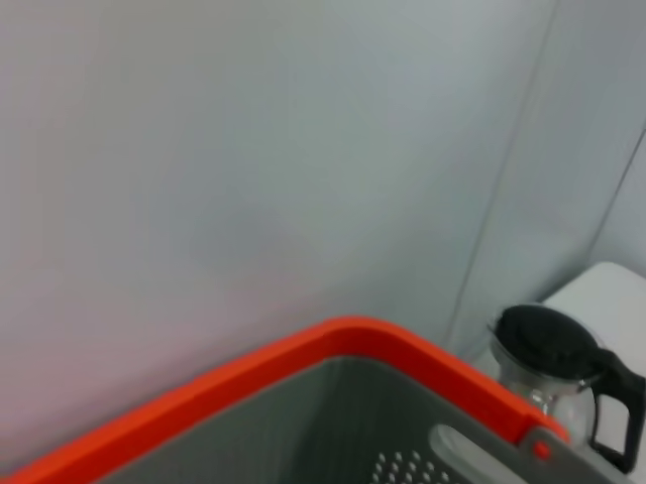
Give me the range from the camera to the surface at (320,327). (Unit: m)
0.344 m
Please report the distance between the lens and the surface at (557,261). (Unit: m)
0.697 m
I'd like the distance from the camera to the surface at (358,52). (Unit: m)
0.289 m
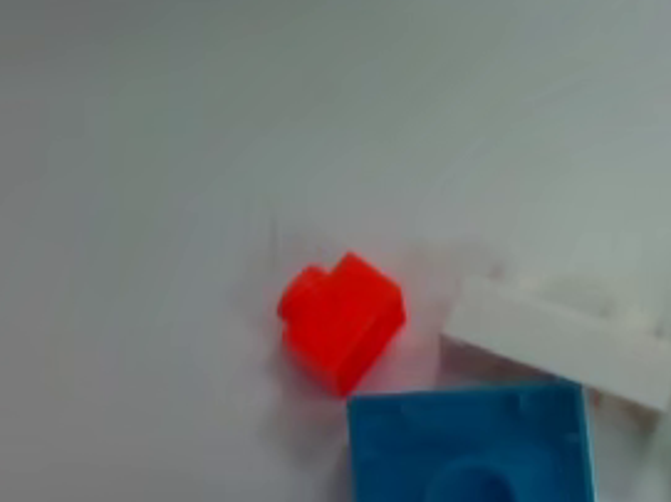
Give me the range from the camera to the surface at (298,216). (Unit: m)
0.223 m
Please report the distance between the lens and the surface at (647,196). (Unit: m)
0.220 m
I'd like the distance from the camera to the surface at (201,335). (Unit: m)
0.219 m
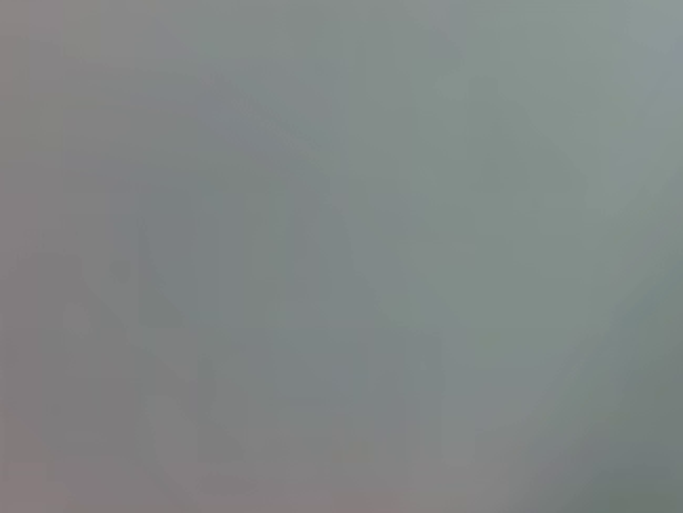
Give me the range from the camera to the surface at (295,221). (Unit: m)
0.288 m
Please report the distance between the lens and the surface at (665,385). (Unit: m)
0.435 m
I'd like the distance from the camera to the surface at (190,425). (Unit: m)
0.286 m
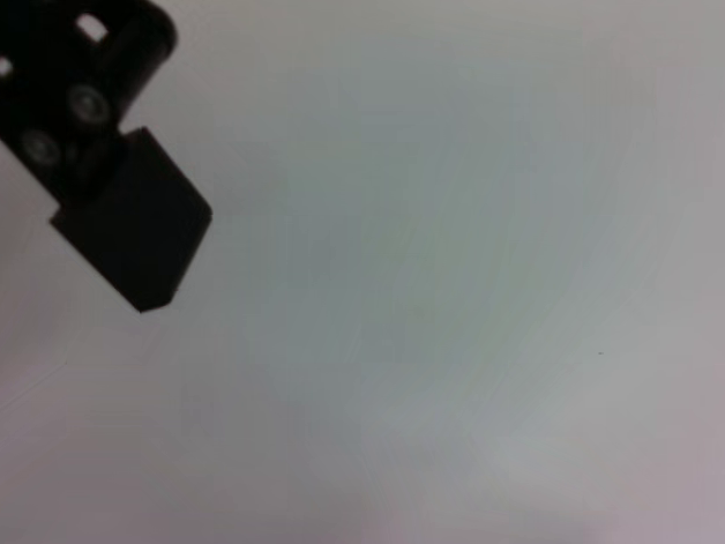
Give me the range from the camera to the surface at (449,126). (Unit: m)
0.206 m
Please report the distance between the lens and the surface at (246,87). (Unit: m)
0.208 m
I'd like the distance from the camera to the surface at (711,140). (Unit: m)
0.203 m
